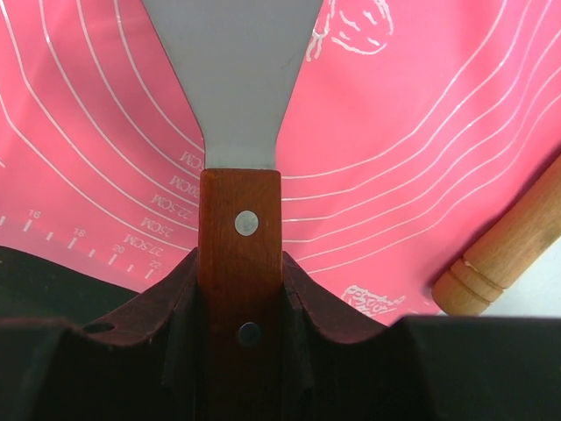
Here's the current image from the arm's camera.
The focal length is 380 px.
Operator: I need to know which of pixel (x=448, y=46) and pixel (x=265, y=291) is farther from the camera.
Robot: Pixel (x=448, y=46).
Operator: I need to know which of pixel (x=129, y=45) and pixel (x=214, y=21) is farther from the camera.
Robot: Pixel (x=129, y=45).
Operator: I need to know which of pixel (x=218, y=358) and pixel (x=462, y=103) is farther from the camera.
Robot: Pixel (x=462, y=103).
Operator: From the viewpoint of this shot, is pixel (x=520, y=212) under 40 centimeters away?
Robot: Yes.
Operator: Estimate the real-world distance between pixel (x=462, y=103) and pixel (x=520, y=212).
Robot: 7.6 centimeters.
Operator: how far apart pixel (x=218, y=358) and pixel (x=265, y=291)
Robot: 2.1 centimeters.
